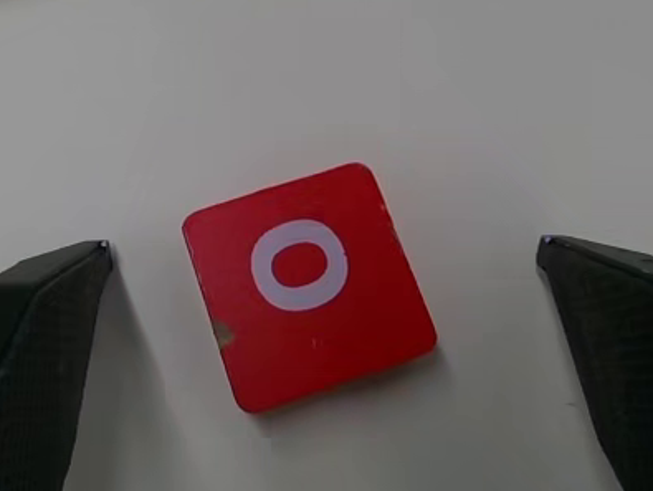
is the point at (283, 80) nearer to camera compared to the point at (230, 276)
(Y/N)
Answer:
N.
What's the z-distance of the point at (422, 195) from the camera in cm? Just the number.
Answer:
11.3
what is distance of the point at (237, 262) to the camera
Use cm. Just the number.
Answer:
9.6
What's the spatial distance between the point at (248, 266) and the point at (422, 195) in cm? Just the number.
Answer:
3.5
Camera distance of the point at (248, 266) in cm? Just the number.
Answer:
9.6
